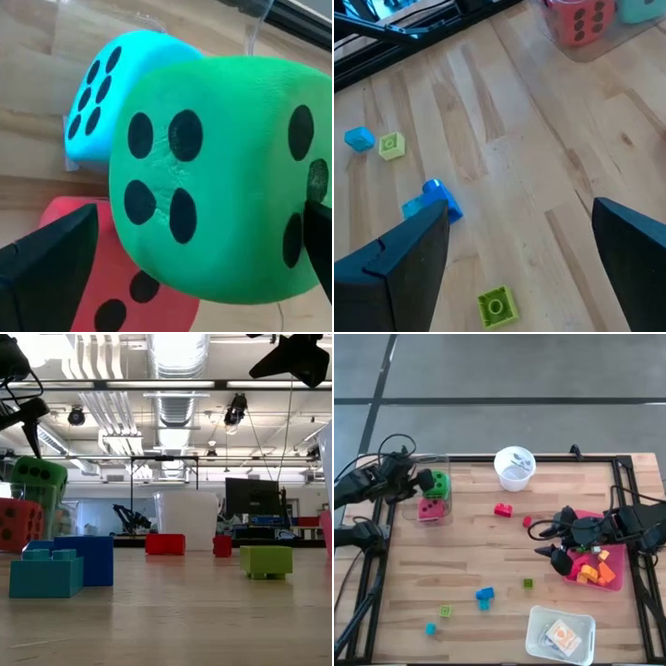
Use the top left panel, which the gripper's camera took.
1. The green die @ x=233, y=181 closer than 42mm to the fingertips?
Yes.
